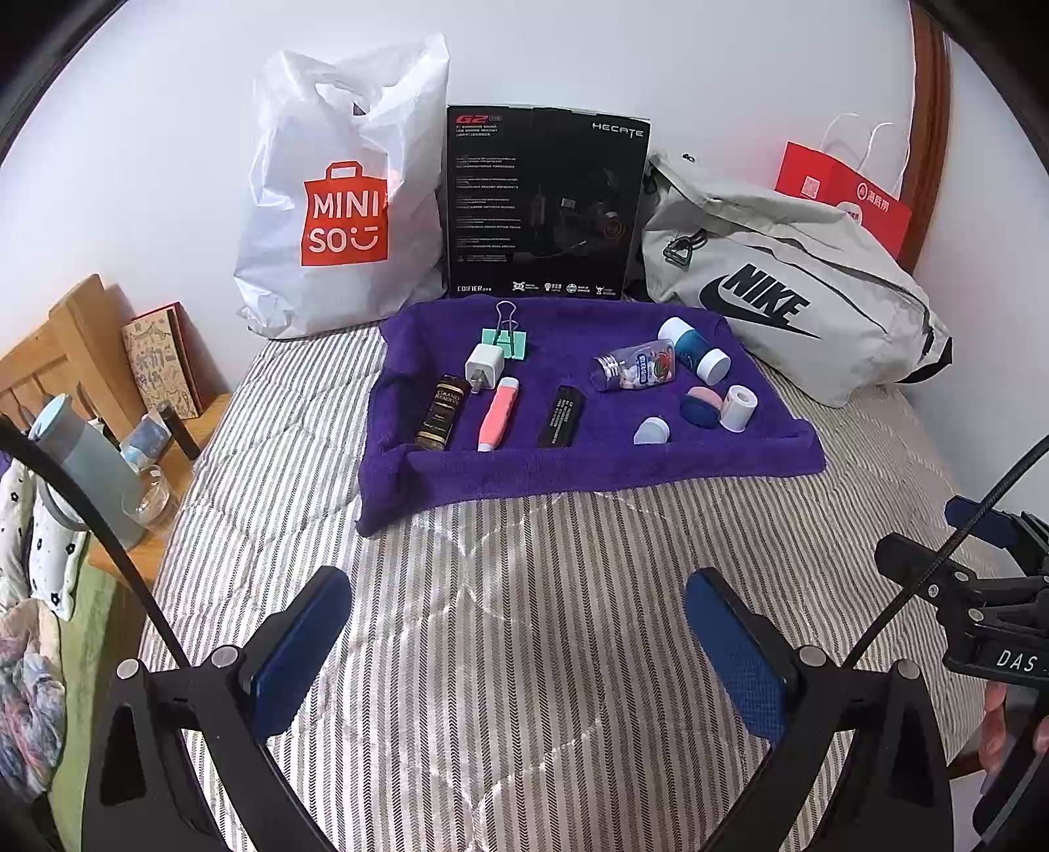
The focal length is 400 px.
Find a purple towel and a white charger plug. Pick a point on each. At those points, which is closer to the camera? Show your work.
Purple towel: pixel (591, 469), depth ≈ 26.2 cm
White charger plug: pixel (484, 366), depth ≈ 32.3 cm
Compare the depths: 26.2 < 32.3
Closer: purple towel
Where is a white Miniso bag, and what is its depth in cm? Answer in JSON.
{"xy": [335, 197], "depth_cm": 28.2}
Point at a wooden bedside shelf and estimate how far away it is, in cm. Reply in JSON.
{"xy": [171, 468], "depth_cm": 48.9}
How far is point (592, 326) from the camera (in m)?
0.399
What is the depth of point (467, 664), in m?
0.199
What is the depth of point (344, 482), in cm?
27.7
